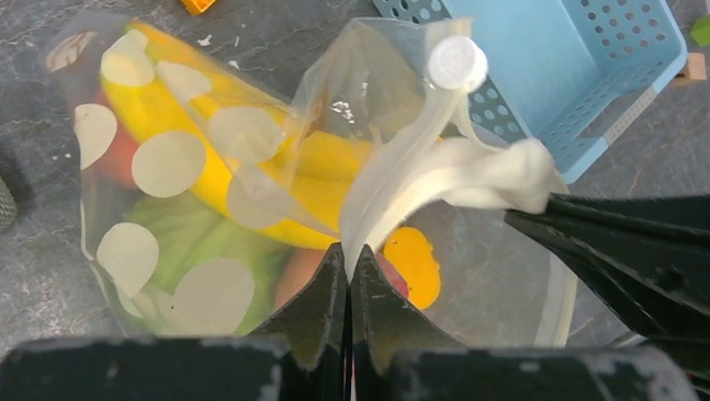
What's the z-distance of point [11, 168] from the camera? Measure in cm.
Approx. 28.4 centimeters.
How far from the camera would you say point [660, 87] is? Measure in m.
Approx. 0.400 meters.
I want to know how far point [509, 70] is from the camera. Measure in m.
Approx. 0.438 meters.
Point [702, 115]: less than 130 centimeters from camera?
Yes.
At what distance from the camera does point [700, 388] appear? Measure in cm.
Approx. 17.2 centimeters.
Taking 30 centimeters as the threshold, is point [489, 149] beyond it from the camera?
No.
